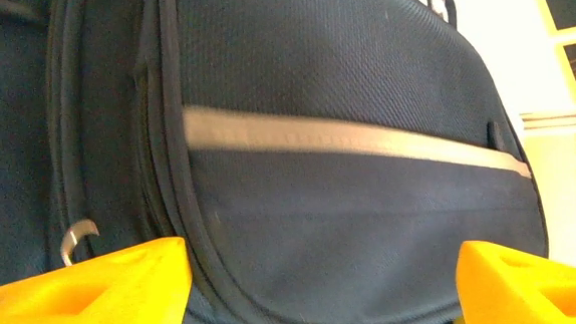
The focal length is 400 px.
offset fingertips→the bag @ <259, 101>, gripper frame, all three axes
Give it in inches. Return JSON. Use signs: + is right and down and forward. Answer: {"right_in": -0.8, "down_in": -0.9, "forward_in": 1.4}
